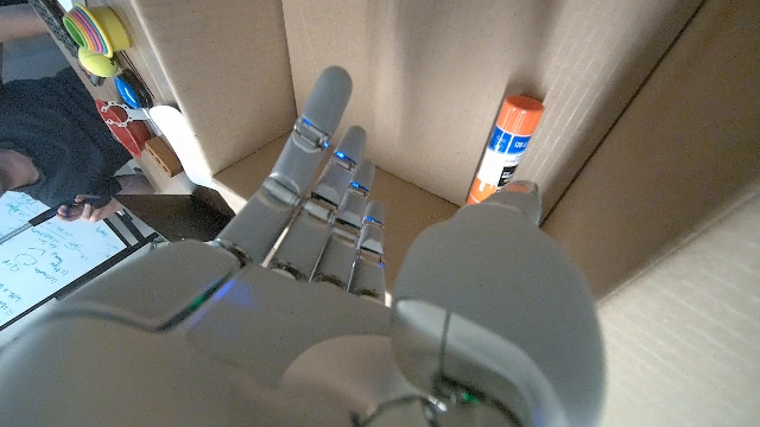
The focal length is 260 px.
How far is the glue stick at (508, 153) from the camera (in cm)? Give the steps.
True size ~ 2.7 cm
Opposite edges: (487, 145), (521, 158)
Apparent size = sqrt((521 - 487)**2 + (158 - 145)**2) = 36 px
Depth = focal length * true size / apparent size = 260 * 2.7 / 36 = 19.5 cm
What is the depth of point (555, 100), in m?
0.188
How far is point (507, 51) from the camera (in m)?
0.186
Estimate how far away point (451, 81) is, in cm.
21.6
